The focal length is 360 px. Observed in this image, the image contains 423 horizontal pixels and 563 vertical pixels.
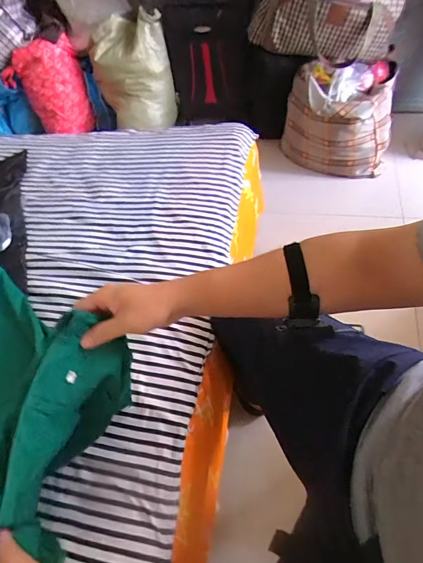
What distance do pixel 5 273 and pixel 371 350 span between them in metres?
0.758

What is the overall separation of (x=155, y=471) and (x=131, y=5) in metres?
1.670

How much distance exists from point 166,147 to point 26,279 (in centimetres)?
52.8

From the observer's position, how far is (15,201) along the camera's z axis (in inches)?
38.02

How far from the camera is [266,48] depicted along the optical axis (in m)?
1.371

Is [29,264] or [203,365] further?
[29,264]

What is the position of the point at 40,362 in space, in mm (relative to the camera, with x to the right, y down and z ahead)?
(-186, 88, 396)

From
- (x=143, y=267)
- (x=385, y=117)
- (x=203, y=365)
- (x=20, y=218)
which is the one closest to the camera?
(x=203, y=365)

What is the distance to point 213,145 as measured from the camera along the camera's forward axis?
102.7cm

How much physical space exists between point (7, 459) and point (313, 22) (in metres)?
1.575

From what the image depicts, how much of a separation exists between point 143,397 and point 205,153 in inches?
26.59

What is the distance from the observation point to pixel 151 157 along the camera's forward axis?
3.350 ft

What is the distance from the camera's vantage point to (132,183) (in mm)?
984

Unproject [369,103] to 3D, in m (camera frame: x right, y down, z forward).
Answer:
(0.575, -0.645, 1.318)

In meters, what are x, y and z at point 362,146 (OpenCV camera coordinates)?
(0.590, -0.528, 1.423)

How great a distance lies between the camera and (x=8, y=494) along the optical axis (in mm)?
357

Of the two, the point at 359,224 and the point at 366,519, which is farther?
the point at 359,224

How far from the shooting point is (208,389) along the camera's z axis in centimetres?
68.7

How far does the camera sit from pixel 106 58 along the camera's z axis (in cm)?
154.5

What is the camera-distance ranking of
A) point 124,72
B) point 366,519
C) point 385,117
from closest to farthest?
point 366,519 < point 385,117 < point 124,72

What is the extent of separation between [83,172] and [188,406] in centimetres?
73.6

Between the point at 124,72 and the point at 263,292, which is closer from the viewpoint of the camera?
the point at 263,292

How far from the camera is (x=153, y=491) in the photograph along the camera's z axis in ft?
1.886
